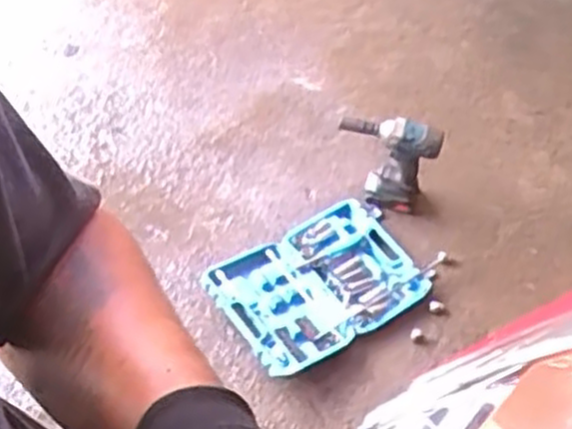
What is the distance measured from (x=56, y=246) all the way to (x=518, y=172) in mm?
1584

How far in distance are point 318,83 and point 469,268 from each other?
0.597 meters

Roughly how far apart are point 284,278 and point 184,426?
1.313m

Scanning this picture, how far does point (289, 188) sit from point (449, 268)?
1.261 feet

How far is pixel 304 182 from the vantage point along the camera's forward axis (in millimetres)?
1787

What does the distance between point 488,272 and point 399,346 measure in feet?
1.002

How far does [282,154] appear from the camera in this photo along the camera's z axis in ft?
5.909

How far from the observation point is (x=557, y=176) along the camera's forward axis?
6.051ft

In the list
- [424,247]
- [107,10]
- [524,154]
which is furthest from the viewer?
[107,10]

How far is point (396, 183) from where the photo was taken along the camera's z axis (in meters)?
1.727

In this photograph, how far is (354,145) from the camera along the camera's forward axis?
72.35 inches

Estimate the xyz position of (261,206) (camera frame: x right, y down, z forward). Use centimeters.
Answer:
(-5.4, -1.8, 174.0)

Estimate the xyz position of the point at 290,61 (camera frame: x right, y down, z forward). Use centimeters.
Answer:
(1.3, -38.5, 201.6)

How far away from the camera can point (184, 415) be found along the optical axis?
29.8 centimetres

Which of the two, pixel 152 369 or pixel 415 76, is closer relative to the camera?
pixel 152 369

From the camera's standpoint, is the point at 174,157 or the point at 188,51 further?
the point at 188,51

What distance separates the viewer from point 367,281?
1.618 metres

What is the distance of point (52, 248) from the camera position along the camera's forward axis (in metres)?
0.382

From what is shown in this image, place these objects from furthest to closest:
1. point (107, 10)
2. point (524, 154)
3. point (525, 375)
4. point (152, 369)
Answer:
point (107, 10)
point (524, 154)
point (525, 375)
point (152, 369)

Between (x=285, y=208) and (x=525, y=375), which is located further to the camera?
(x=285, y=208)

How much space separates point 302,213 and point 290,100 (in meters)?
0.318

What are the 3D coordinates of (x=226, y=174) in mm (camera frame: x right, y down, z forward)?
(-134, -90, 1798)

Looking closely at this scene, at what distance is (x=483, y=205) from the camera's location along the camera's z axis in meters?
1.771
